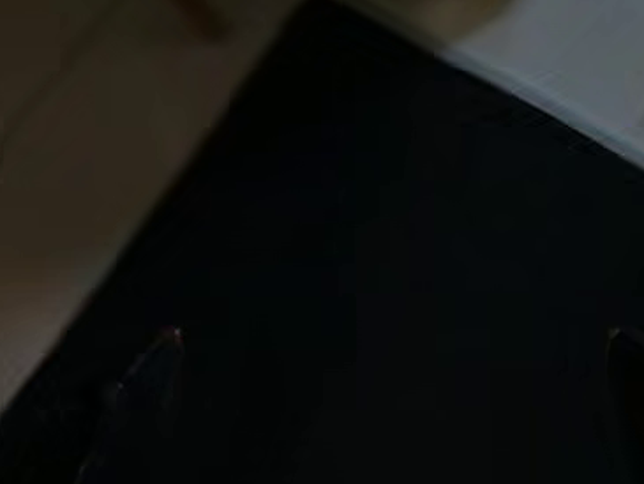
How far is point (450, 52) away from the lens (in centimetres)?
77.3

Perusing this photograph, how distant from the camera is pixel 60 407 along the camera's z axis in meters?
0.08

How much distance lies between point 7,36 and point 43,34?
4.2 centimetres

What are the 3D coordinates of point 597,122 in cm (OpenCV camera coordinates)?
(27.9, -12.0, 71.1)

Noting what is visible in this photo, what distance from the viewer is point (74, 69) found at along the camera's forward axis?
0.82 meters

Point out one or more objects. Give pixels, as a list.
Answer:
- black mat (449, 251)

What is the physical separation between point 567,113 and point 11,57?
0.62 m

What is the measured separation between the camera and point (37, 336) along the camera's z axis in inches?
27.58

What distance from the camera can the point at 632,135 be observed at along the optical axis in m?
0.71

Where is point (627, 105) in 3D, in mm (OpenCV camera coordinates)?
(313, -140, 719)

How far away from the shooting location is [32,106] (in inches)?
31.96

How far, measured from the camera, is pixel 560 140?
0.72 metres

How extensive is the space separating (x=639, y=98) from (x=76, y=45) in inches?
24.49

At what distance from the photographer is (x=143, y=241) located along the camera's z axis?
0.73 m
